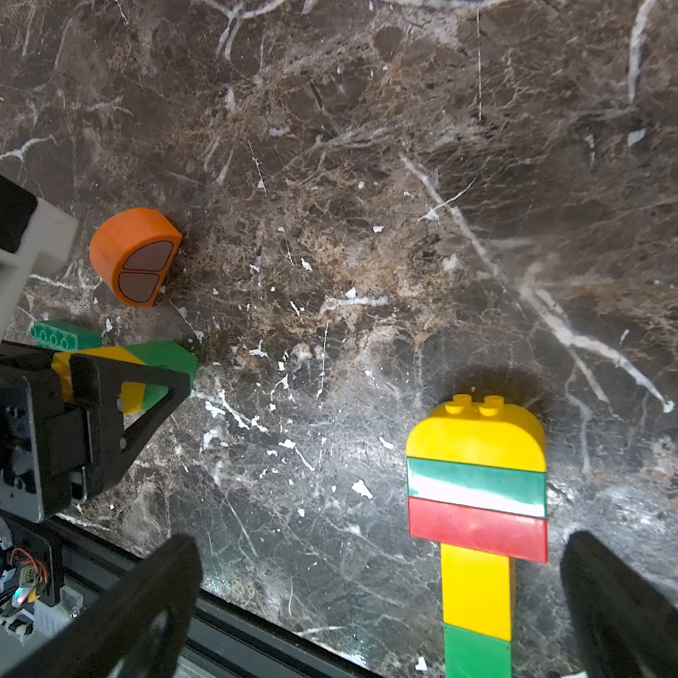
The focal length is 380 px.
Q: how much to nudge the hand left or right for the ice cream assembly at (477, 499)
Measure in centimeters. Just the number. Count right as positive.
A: 4.3
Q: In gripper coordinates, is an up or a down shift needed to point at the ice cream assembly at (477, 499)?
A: down
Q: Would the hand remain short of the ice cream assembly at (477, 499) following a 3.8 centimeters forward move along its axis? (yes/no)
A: Yes
